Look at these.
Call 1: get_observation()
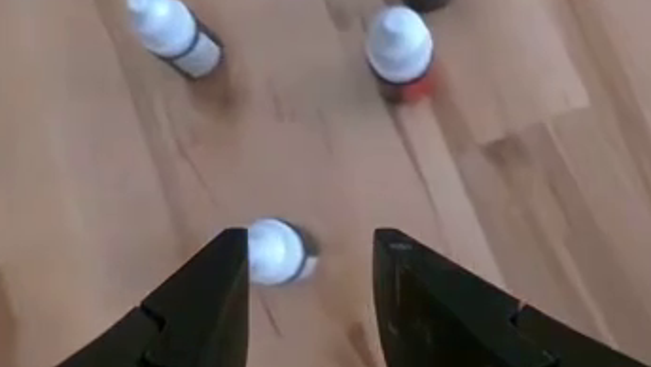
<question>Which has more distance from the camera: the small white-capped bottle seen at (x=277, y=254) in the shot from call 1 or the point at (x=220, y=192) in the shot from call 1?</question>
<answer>The point at (x=220, y=192) in the shot from call 1</answer>
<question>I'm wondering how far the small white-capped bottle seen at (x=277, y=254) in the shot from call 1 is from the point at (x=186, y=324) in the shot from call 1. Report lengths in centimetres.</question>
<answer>Approximately 8.8 cm</answer>
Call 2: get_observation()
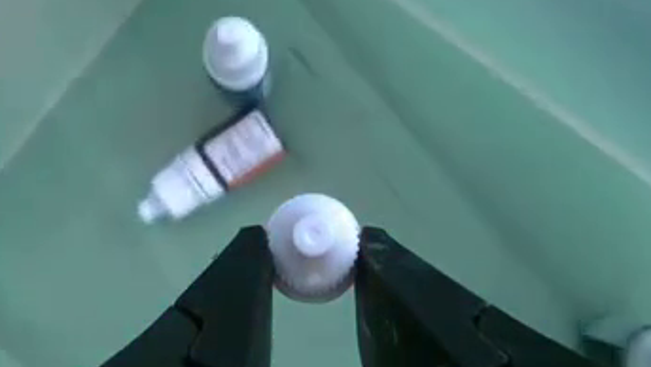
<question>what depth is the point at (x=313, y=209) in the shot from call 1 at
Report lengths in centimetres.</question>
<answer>Approximately 20.1 cm</answer>
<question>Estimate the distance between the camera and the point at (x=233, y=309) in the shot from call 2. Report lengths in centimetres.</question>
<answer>Approximately 7.3 cm</answer>
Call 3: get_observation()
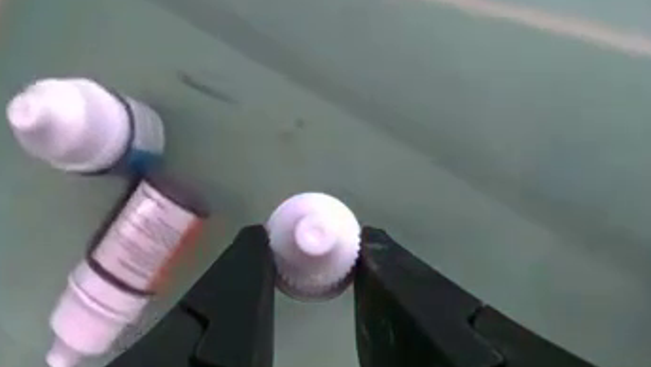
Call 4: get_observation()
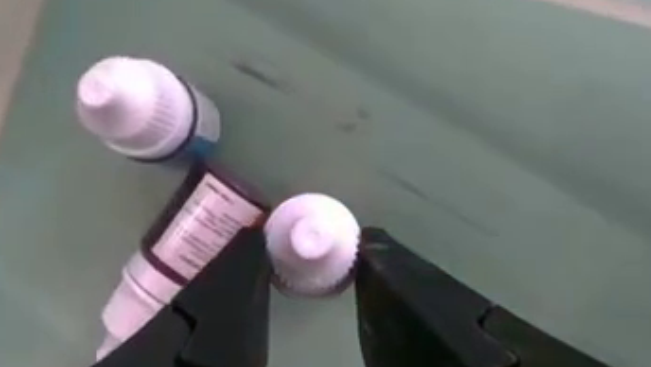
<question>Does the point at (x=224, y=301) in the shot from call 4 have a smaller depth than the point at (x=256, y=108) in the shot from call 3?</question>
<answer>Yes</answer>
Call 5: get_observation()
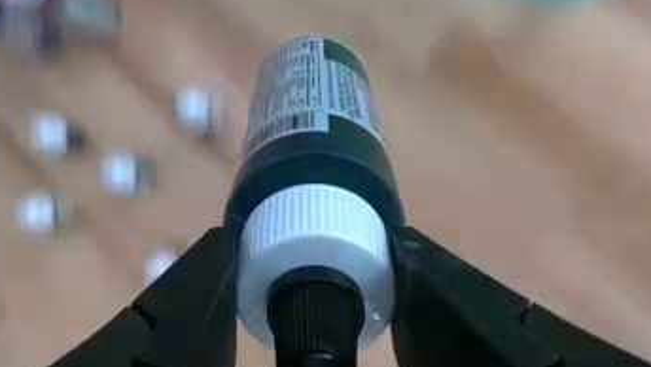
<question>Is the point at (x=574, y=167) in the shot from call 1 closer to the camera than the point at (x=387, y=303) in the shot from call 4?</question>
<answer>No</answer>
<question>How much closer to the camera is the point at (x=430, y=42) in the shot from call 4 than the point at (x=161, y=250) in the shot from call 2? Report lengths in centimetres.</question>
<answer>5.4 cm</answer>
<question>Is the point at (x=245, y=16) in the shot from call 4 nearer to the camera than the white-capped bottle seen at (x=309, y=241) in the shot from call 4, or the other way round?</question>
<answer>The white-capped bottle seen at (x=309, y=241) in the shot from call 4</answer>
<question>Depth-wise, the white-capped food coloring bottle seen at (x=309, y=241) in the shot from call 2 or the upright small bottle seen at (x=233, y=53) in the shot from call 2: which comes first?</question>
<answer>The white-capped food coloring bottle</answer>
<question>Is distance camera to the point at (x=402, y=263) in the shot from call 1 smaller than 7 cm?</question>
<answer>No</answer>
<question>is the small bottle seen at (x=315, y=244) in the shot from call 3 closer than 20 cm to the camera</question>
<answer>Yes</answer>
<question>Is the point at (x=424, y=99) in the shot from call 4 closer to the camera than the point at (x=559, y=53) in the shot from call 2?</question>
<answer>Yes</answer>
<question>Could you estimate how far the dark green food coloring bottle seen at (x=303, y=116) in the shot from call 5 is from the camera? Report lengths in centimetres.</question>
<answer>Approximately 12.3 cm</answer>
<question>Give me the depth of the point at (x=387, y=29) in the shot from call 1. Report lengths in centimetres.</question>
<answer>Approximately 15.7 cm</answer>
